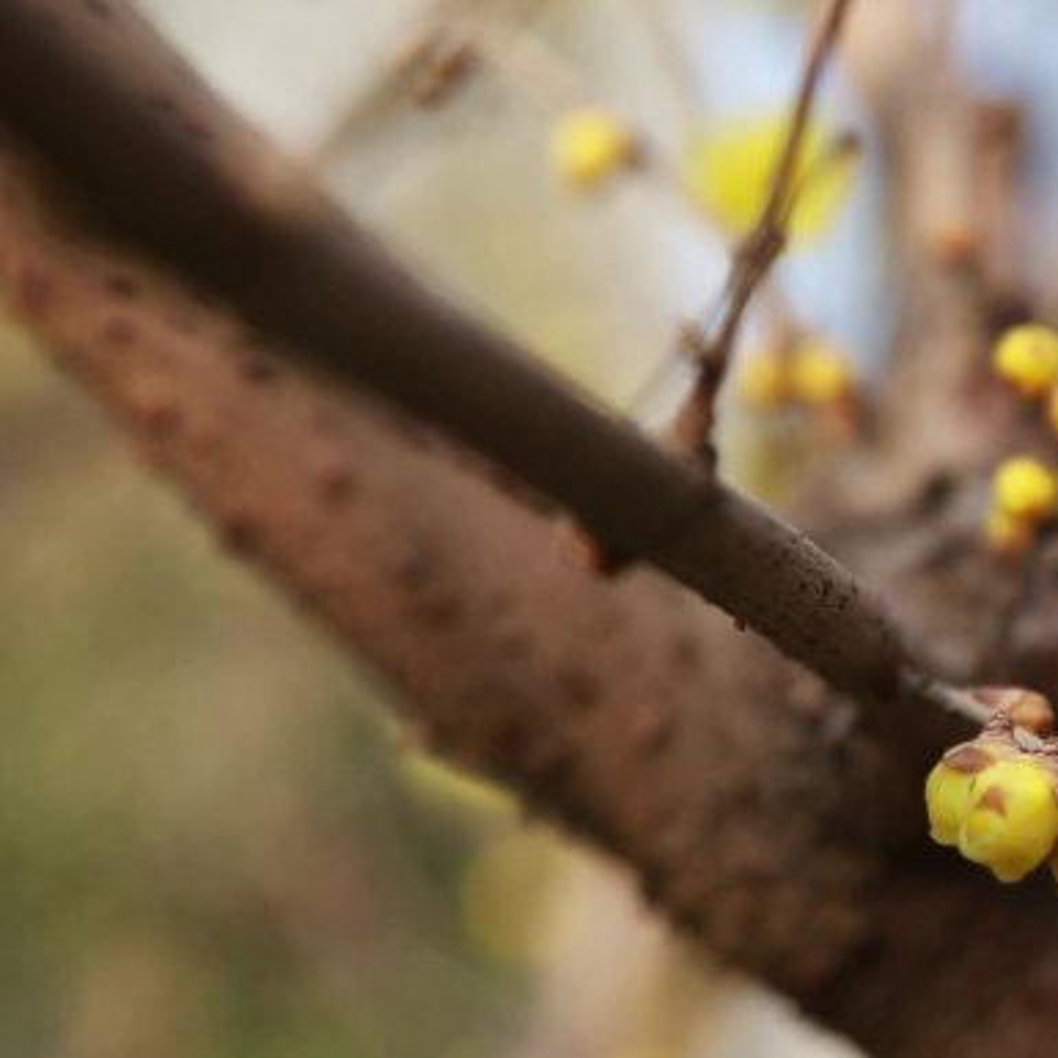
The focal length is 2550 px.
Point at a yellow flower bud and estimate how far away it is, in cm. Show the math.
Pixel: (751, 174)
Endpoints: (688, 163), (847, 188)
Apparent size = sqrt((847 - 688)**2 + (188 - 163)**2) = 161 px
Real size ~ 2.7 cm
Depth = focal length * real size / apparent size = 2550 * 2.7 / 161 = 42.8 cm
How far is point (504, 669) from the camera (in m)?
0.349
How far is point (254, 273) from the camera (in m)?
0.198
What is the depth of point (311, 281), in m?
0.201
